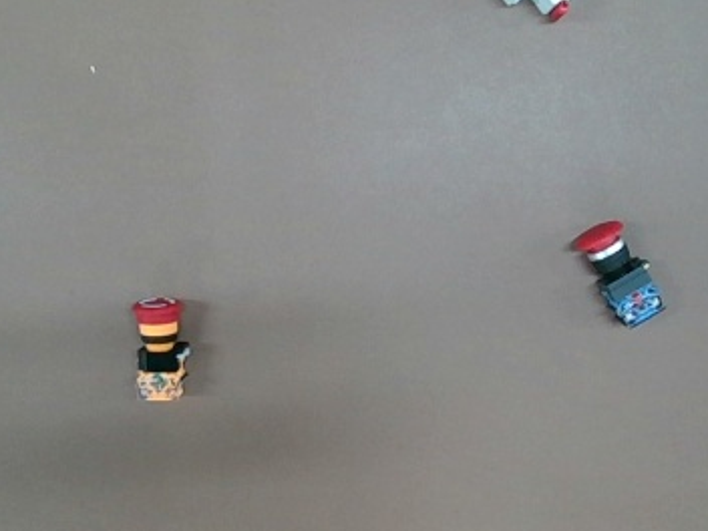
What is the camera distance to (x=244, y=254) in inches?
24.48

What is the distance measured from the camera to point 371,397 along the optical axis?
62.9 centimetres

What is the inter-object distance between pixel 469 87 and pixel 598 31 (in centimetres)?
10.5

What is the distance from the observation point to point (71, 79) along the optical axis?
613mm

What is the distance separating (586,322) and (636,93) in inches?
7.13

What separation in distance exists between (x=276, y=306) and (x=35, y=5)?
11.57 inches

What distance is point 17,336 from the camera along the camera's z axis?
63.3cm

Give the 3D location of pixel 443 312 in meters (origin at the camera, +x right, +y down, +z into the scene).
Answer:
(0.072, 0.038, 0.622)

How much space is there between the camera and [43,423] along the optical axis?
639 mm

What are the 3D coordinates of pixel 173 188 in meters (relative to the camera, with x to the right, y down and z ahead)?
(-0.141, -0.060, 0.619)

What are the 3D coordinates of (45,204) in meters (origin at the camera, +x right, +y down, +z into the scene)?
(-0.244, -0.048, 0.622)

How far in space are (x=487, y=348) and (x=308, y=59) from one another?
0.872ft

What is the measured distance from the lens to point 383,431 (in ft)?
2.072

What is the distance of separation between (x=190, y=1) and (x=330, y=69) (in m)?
0.118

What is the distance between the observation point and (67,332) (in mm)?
631

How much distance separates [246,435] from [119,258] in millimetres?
175

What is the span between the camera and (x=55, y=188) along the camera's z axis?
2.039ft

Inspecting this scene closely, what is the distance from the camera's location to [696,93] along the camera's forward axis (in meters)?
0.602
